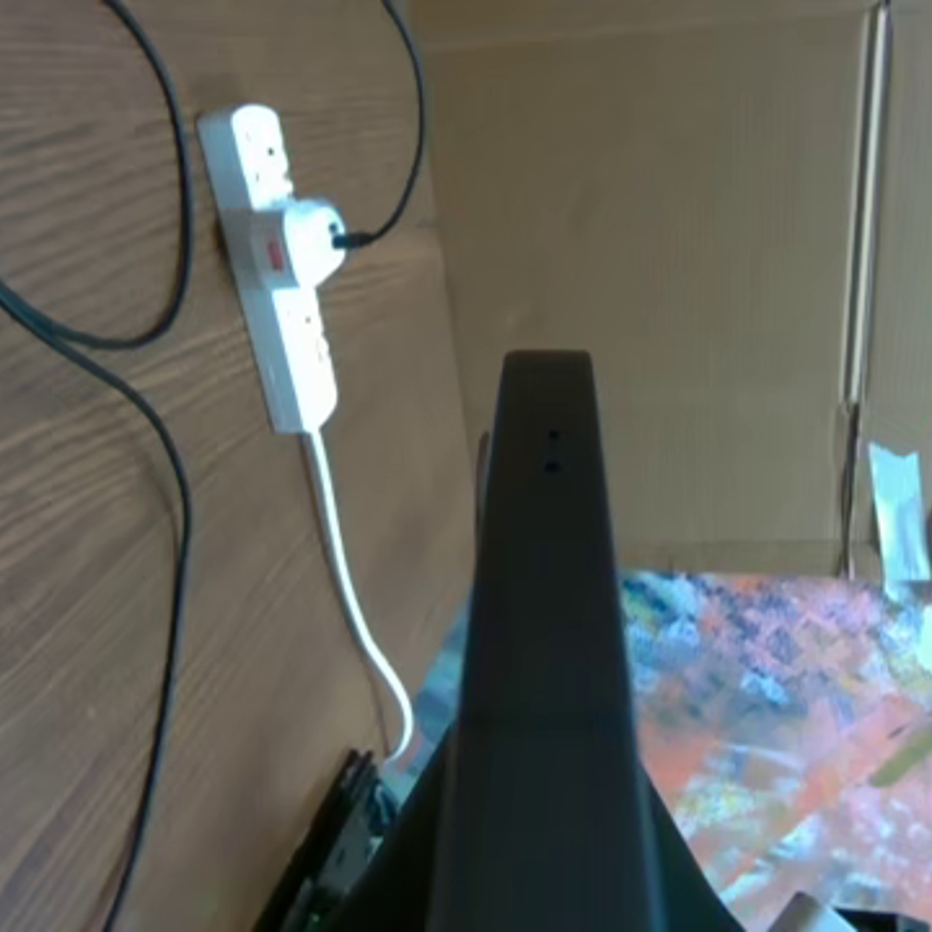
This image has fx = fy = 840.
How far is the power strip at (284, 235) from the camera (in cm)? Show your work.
True size ≈ 20.6 cm
Endpoints: (250, 105), (331, 416)
Size in the image = sqrt((331 - 250)^2 + (416 - 105)^2) = 321 px
Depth = focal length * true size / size in the image = 840 * 20.6 / 321 = 53.9 cm
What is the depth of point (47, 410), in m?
0.384
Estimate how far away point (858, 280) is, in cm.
86.4
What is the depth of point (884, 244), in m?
0.846
